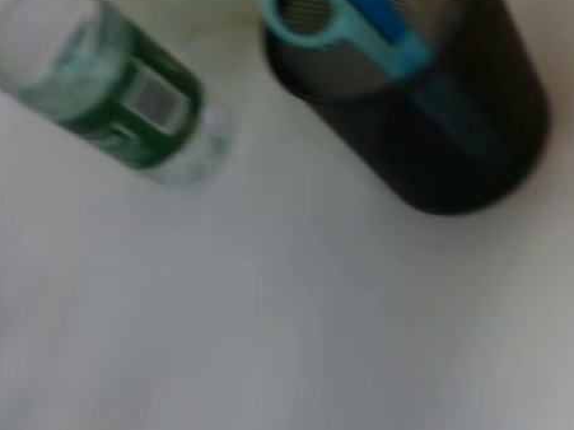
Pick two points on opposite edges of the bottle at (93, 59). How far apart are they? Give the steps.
Actual size ≈ 5.8 cm
Edge pixels: (48, 118), (126, 17)
Size in pixels = √((126 - 48)² + (118 - 17)²) = 128 px
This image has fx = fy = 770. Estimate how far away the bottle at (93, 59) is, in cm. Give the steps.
Distance from the camera = focal length · actual size / size in pixels = 770 · 5.8 / 128 = 34.9 cm
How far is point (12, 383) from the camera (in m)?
0.428
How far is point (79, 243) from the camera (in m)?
0.441
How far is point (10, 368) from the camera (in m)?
0.432
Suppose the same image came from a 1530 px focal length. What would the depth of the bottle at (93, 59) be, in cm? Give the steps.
Distance from the camera = focal length · actual size / size in pixels = 1530 · 5.8 / 128 = 69.3 cm
